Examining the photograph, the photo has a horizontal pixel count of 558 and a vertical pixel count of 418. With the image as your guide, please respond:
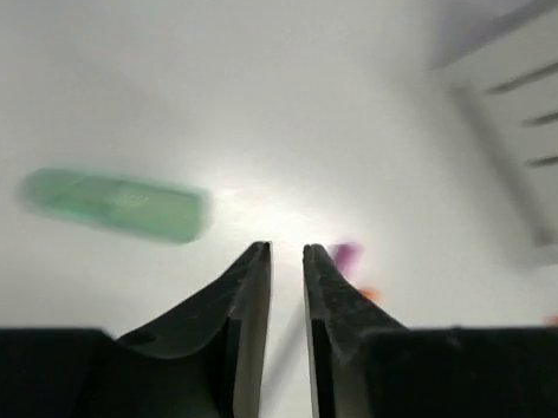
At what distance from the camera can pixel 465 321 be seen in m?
0.332

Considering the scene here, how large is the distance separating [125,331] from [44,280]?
4.6 centimetres

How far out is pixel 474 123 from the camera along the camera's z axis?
0.354 metres

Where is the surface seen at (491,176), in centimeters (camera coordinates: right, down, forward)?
(17.0, -2.6, 36.0)

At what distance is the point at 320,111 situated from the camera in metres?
0.302

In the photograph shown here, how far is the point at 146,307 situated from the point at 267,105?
0.137 m

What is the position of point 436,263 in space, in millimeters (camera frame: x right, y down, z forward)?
(114, 39, 327)

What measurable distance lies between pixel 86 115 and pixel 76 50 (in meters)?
0.035

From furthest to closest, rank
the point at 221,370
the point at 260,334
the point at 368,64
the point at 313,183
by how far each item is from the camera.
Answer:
the point at 368,64
the point at 313,183
the point at 260,334
the point at 221,370

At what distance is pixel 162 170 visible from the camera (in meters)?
0.256

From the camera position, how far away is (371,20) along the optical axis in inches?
12.91

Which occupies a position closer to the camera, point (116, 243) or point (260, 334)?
point (260, 334)

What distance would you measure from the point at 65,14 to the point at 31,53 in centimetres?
2.8

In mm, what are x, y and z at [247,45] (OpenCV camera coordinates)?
(-19, -101, 286)

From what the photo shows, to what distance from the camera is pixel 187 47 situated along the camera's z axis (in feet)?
0.885

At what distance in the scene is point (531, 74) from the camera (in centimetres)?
28.6

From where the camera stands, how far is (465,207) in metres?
0.345

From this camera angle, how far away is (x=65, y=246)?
233 millimetres

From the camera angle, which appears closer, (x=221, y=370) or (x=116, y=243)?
(x=221, y=370)

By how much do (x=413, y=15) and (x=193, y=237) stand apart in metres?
0.238

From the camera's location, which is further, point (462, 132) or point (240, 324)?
point (462, 132)

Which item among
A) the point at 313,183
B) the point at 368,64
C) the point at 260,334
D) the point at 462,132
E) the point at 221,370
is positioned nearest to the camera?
the point at 221,370

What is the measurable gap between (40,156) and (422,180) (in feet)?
0.795
